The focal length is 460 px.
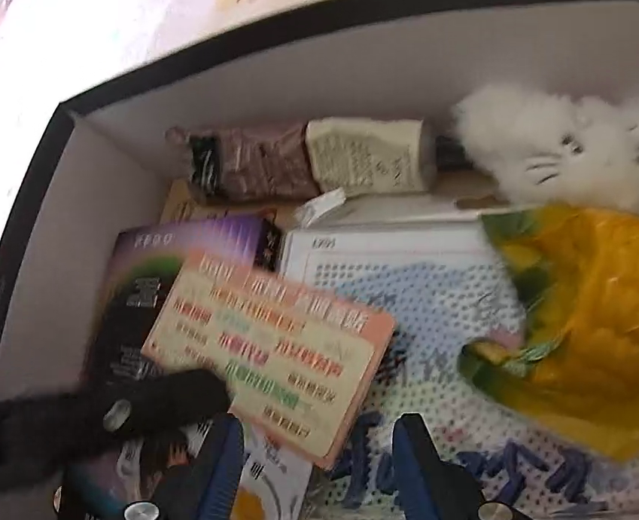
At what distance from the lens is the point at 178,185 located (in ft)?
0.88

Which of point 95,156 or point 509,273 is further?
point 95,156

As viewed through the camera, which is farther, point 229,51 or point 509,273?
point 229,51

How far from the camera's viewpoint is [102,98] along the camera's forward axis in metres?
0.20

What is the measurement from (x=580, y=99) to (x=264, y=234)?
0.451ft

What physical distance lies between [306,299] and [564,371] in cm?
9.5

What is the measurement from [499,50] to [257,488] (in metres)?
0.17

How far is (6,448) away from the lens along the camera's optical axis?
0.229 ft

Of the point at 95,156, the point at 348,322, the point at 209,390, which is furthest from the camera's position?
the point at 95,156

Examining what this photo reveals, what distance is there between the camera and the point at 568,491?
4.41 inches

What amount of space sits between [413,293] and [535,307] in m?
0.04

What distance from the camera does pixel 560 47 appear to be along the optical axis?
13.0cm

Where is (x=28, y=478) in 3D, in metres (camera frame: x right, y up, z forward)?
(-0.057, -0.041, 0.070)

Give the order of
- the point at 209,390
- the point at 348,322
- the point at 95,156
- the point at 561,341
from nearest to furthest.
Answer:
the point at 561,341 < the point at 209,390 < the point at 348,322 < the point at 95,156

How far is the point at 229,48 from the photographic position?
0.534ft

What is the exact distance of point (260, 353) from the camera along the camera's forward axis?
0.17m

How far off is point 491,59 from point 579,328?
0.10 meters

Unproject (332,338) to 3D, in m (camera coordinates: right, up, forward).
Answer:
(0.004, -0.027, 0.156)

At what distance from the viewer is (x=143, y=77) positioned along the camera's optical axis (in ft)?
0.60

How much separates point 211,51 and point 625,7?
0.486ft

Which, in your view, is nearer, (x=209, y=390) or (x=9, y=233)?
(x=209, y=390)

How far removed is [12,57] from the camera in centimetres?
65.1

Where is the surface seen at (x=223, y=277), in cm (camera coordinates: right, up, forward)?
(-4.0, -0.7, 19.3)
